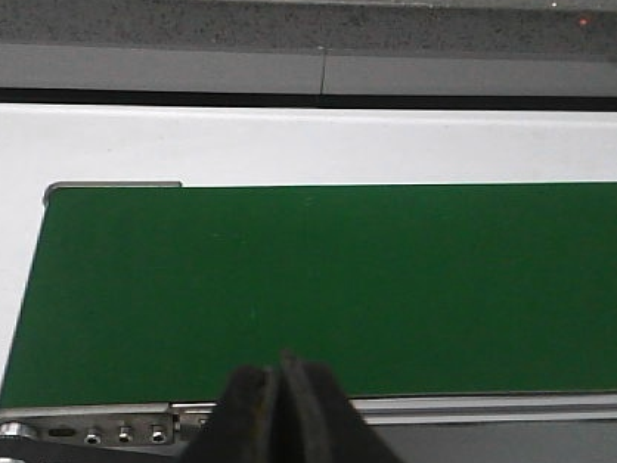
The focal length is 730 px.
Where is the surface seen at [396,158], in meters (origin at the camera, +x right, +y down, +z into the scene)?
(0.069, -0.058, 0.582)

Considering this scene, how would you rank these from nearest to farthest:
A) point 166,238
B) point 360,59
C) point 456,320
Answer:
point 456,320 < point 166,238 < point 360,59

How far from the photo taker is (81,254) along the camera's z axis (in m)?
0.385

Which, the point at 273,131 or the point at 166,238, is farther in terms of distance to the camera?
the point at 273,131

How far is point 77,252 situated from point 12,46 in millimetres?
260

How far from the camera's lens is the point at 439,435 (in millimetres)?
402

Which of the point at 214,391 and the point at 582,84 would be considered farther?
the point at 582,84

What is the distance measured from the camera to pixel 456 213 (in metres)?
0.432

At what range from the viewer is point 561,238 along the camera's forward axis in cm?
42.3

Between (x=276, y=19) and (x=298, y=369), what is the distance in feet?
1.619

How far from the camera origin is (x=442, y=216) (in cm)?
42.9

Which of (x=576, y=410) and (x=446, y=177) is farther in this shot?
(x=446, y=177)

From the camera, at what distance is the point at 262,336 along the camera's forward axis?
0.355m

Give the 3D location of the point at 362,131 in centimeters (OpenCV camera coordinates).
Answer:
(4.4, -8.2, 60.4)

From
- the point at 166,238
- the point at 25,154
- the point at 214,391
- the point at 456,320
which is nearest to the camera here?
the point at 214,391

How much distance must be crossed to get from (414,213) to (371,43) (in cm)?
20.8

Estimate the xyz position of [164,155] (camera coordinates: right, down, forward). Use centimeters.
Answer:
(-11.2, -5.9, 56.1)

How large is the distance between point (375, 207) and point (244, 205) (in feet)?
0.254

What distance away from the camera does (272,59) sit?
1.935 ft

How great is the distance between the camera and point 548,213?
1.437ft

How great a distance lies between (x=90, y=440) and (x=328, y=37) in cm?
37.4

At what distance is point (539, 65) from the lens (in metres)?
0.611
